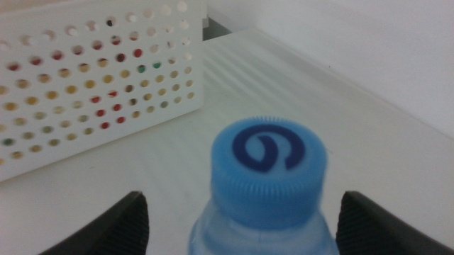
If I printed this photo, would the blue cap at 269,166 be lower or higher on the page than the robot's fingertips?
higher

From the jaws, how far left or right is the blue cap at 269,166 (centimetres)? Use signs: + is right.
3.3

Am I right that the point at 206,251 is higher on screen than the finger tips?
no

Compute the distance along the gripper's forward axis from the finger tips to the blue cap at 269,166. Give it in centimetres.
17.3

